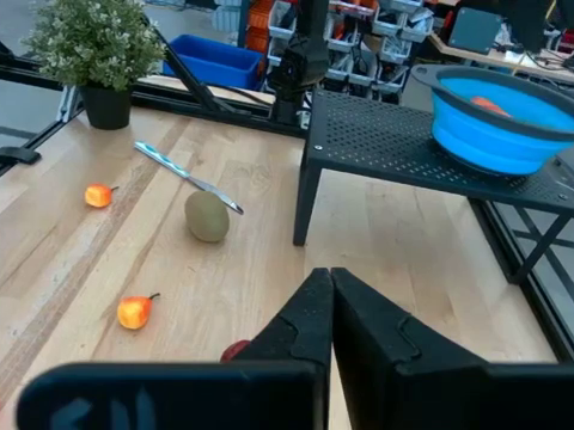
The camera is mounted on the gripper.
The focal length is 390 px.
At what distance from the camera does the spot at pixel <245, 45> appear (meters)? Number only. 2.601
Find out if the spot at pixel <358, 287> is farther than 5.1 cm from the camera yes
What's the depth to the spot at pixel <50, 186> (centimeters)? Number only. 51.5
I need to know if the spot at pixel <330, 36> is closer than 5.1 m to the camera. yes
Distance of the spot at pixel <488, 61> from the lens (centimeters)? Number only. 202.0
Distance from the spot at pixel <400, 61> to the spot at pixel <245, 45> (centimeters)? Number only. 105.6
